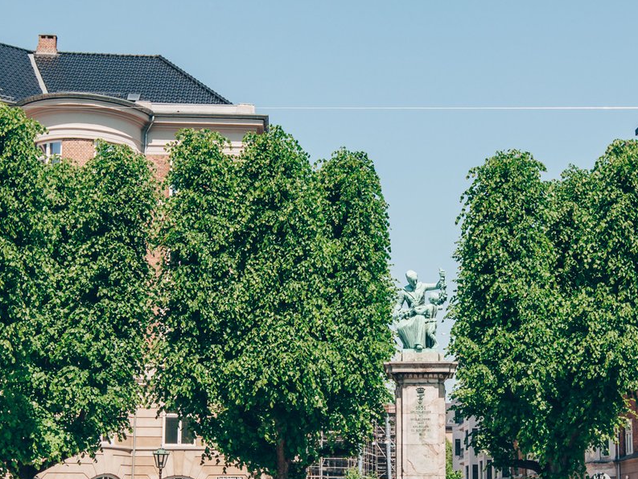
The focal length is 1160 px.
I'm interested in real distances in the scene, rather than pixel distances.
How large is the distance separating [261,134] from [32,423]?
457 inches

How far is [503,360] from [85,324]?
1311 cm

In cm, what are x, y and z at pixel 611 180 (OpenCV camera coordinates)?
(977, -196, 3826)

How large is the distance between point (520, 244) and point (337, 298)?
6.20 meters

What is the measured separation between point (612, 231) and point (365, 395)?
31.9 ft

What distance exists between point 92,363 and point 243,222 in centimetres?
629

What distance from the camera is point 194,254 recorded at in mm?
36525

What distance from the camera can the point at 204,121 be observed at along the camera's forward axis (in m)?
53.8

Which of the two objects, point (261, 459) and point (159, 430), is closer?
point (261, 459)

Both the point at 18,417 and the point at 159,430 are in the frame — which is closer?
the point at 18,417

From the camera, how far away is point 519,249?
123ft

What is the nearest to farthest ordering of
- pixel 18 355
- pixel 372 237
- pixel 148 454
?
1. pixel 18 355
2. pixel 372 237
3. pixel 148 454

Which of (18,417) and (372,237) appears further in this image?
(372,237)

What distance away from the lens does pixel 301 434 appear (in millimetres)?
36602

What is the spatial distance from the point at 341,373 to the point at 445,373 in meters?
9.32

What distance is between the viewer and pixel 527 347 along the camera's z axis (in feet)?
119

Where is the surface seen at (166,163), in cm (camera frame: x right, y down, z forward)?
(-665, -328, 5210)

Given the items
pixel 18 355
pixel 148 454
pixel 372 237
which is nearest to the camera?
pixel 18 355

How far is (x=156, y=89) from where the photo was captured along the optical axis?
184ft

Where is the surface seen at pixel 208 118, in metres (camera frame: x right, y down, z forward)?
(-4.95, -5.43, 53.72)

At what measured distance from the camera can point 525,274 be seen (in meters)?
37.0

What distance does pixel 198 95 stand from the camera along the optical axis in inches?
2246

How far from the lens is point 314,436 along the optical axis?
3709 cm
